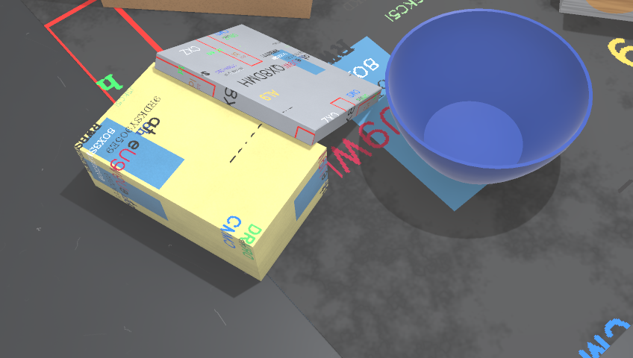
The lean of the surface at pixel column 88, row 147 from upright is 90°.
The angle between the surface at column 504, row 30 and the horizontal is 72°.
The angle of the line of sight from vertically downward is 32°.
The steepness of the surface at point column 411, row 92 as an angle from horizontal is 63°.
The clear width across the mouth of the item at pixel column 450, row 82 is 0.103 meters.
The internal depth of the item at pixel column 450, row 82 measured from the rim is 0.052 meters.
